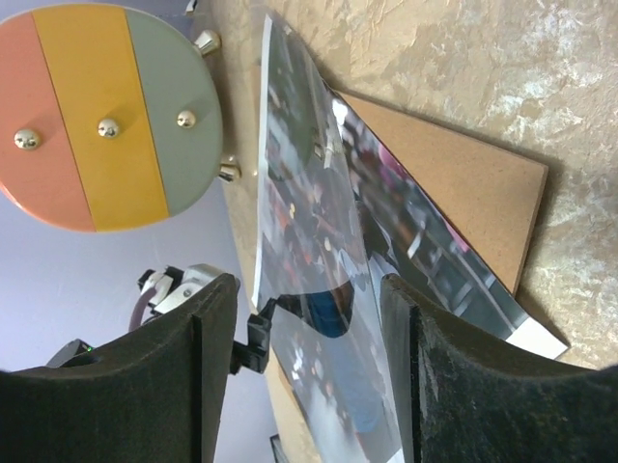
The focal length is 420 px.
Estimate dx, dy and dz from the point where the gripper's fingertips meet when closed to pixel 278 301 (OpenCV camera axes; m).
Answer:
(-0.035, 0.064, 0.339)

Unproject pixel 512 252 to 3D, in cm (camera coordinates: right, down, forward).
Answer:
(7.7, 0.8, 15.8)

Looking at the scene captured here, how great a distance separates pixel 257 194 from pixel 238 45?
0.15 meters

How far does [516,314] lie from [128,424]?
0.15 m

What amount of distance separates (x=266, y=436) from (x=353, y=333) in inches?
22.09

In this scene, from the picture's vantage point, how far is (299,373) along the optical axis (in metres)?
0.47

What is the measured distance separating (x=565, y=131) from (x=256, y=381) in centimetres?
70.2

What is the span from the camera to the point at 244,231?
1.928ft

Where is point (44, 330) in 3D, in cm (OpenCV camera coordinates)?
(-38.9, 14.6, 61.3)

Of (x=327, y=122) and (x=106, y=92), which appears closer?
(x=327, y=122)

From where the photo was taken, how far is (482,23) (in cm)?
15.2

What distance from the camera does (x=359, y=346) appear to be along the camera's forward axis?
311 mm

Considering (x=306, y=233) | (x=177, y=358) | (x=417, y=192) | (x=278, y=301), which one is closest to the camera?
(x=177, y=358)

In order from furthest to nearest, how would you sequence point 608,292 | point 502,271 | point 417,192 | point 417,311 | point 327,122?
point 327,122, point 417,192, point 502,271, point 608,292, point 417,311

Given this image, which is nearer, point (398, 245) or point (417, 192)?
point (417, 192)

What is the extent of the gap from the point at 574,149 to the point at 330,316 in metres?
0.25

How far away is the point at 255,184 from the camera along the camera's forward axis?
48.2 cm

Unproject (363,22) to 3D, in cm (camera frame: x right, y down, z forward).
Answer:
(2.8, -10.9, 21.8)

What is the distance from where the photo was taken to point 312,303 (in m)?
0.38

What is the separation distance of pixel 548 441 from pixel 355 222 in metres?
0.22

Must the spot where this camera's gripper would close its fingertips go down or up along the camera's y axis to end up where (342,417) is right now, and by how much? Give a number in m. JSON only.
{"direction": "down", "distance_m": 0.154}

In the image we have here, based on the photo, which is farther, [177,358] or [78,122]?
[78,122]

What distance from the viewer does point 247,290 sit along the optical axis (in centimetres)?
66.1

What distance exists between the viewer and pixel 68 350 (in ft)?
1.03

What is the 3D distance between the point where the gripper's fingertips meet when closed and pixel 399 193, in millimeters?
90

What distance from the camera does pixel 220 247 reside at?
2.277 ft

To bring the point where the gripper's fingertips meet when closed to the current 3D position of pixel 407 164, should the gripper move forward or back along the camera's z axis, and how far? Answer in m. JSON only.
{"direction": "forward", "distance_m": 0.056}
